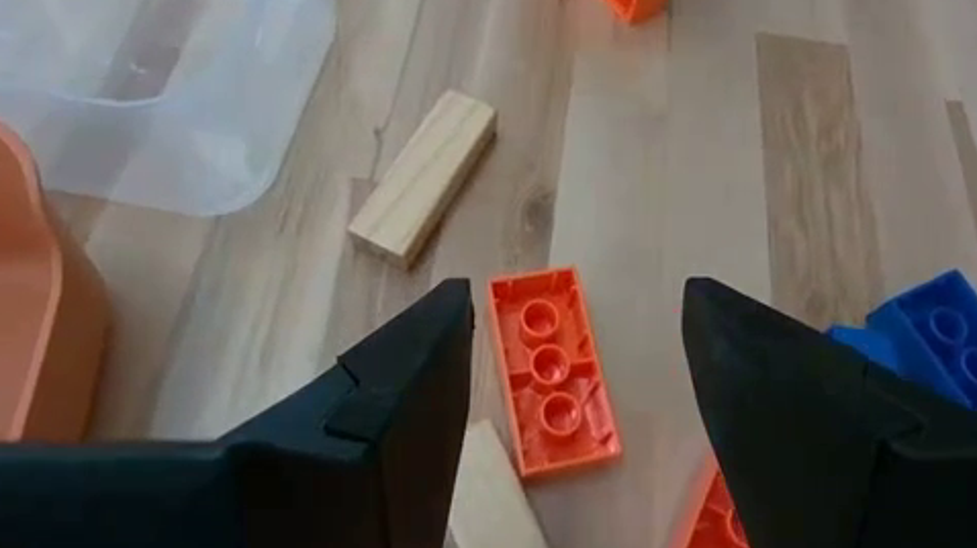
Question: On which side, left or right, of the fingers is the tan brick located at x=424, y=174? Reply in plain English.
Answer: That's left.

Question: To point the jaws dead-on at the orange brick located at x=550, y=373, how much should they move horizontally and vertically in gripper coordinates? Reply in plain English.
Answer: You'd move 2 millimeters right and 77 millimeters down.

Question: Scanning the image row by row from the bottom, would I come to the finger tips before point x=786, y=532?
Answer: No.

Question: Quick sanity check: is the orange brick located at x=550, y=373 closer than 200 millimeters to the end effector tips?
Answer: yes

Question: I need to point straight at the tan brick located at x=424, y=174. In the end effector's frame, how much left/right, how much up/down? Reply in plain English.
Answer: Move 46 millimeters left and 26 millimeters down.

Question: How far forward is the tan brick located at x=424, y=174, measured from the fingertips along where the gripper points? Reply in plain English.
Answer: Looks like 150 millimeters.

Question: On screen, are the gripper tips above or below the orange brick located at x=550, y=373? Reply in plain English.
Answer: In the camera image, the gripper tips are above the orange brick located at x=550, y=373.

